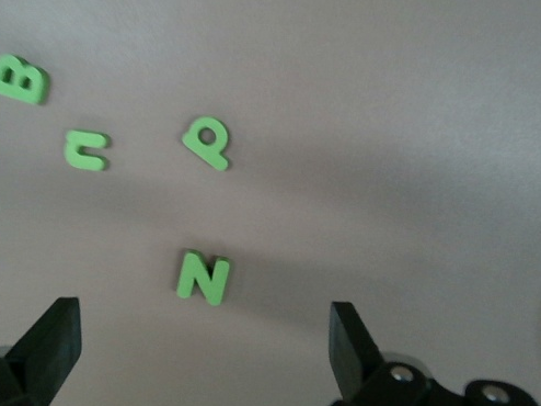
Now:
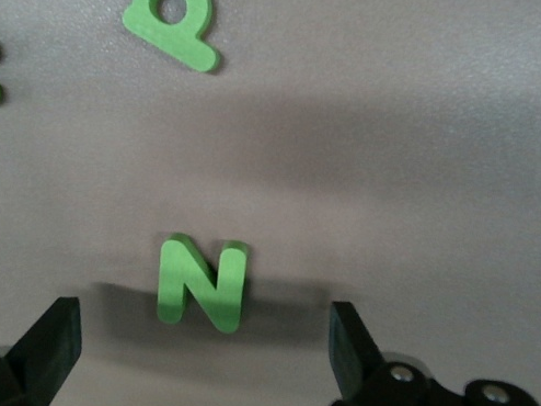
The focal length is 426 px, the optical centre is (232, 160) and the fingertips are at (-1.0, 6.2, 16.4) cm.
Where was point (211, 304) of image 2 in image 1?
[207, 289]
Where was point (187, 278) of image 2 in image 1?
[196, 274]
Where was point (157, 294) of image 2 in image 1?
[178, 281]
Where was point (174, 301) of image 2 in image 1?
[187, 286]
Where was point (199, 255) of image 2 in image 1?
[204, 262]
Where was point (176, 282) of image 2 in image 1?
[190, 276]
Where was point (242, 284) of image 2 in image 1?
[225, 280]
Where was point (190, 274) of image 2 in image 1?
[198, 272]
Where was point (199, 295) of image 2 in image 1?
[202, 284]
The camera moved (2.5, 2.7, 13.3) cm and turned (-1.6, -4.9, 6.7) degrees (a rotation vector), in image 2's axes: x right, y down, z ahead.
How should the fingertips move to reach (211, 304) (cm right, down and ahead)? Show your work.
Match in image 1: (207, 289)
Lens distortion: small
Corrected for the turn = (207, 289) rotated by (1.6, 4.9, -6.7) degrees = (258, 276)
Disparity in x = 258 − 211 = 47 px
Pixels from centre = 258 − 232 = 26 px
Depth = (focal length × move right − pixels from centre × move ahead) / disparity = (426 × 2.5 − 26 × 13.3) / 47 = (1065 − 345.8) / 47 = 719.2 / 47 = 15.3 cm
Right of the camera = (x − centre x) × depth / focal length = (211 − 232) × 15.3 / 426 = -0.8 cm
Down from the camera = (y − centre y) × depth / focal length = (304 − 160) × 15.3 / 426 = 5.2 cm
Offset = (right, down, depth) − fingertips = (-0.8, 5.2, 15.3) − (-1.0, 6.2, 16.4) = (0.2, -1.0, -1.1) cm
Would the fingertips close on that exact spot? maybe
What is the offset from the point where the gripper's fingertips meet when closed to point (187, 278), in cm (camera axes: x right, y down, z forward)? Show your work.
Match in image 1: (196, 274)
Lens distortion: small
Corrected for the turn = (196, 274) rotated by (1.6, 4.9, -6.7) degrees = (245, 262)
Disparity in x = 245 − 187 = 58 px
Pixels from centre = 245 − 232 = 13 px
Depth = (focal length × move right − pixels from centre × move ahead) / disparity = (426 × 2.5 − 13 × 13.3) / 58 = (1065 − 172.9) / 58 = 892.1 / 58 = 15.4 cm
Right of the camera = (x − centre x) × depth / focal length = (187 − 232) × 15.4 / 426 = -1.6 cm
Down from the camera = (y − centre y) × depth / focal length = (278 − 160) × 15.4 / 426 = 4.3 cm
Offset = (right, down, depth) − fingertips = (-1.6, 4.3, 15.4) − (-1.0, 6.2, 16.4) = (-0.6, -1.9, -1.0) cm
Would the fingertips close on that exact spot? no
